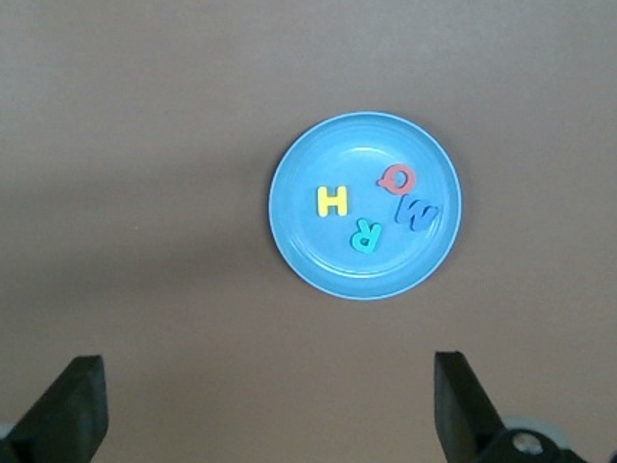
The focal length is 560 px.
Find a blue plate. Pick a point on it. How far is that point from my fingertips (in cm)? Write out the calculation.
Where the fingertips would meet: at (271, 360), depth ≈ 16.4 cm
Blue plate: at (364, 191), depth ≈ 59.0 cm
Ahead = object depth − fingertip depth = 59.0 − 16.4 = 42.6 cm
Right of the fingertips ≈ 7.0 cm
Down from the fingertips ≈ -2.3 cm
Distance = √(ahead² + right² + down²) = √(42.6² + 7.0² + (-2.3)²) = 43.2 cm
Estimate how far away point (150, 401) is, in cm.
62.8
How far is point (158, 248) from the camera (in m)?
0.60
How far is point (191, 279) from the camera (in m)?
0.61
